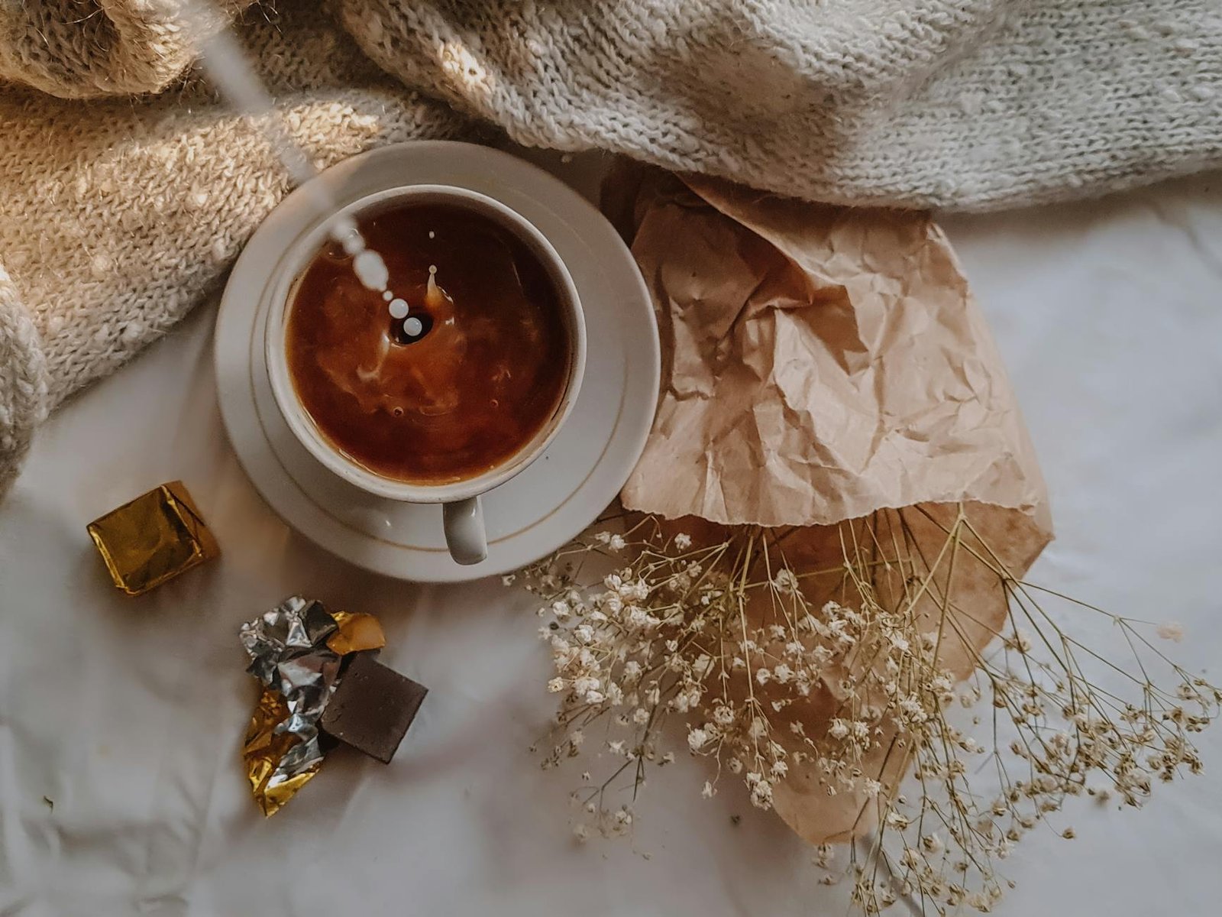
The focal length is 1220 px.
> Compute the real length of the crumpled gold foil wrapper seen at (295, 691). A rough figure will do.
approx. 8 centimeters
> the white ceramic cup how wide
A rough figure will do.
approx. 10 centimeters
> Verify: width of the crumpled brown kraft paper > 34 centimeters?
no
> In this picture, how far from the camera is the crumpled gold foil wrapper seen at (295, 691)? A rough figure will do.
approx. 42 centimeters
